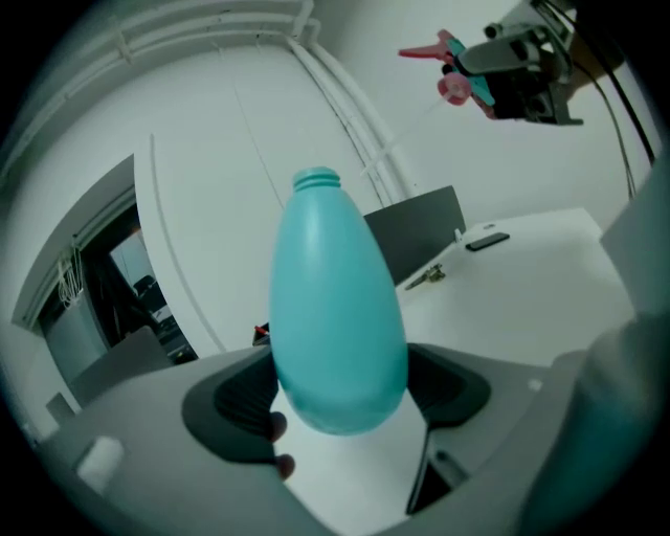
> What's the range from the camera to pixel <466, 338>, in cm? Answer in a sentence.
The z-distance from the camera to pixel <466, 338> is 20.5 centimetres.
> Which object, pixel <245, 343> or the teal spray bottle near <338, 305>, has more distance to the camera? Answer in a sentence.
As for pixel <245, 343> and the teal spray bottle near <338, 305>, the farther away is pixel <245, 343>.
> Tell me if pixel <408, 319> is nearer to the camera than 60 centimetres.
Yes
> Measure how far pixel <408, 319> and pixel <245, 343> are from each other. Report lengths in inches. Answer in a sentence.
As the crow flies, pixel <408, 319> to pixel <245, 343> is 22.1 inches.
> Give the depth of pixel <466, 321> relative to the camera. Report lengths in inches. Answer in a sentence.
The z-distance from the camera to pixel <466, 321> is 9.2 inches.
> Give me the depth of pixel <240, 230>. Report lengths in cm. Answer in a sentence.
The distance from the camera to pixel <240, 230> is 51.7 centimetres.
